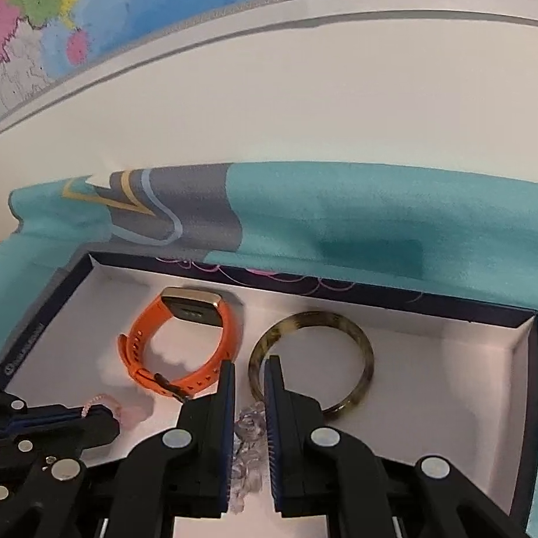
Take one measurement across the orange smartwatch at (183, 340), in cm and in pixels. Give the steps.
True size: about 6.4 cm
Opposite edges: (141, 385), (223, 300)
Apparent size = sqrt((223 - 141)^2 + (385 - 300)^2) = 118 px
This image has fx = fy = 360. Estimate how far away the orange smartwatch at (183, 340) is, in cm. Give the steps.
Depth = focal length * true size / apparent size = 360 * 6.4 / 118 = 19.5 cm
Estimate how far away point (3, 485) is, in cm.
9.7
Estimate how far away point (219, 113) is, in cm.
23.3
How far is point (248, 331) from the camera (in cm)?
19.6
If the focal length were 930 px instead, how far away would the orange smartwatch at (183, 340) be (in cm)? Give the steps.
Depth = focal length * true size / apparent size = 930 * 6.4 / 118 = 50.4 cm
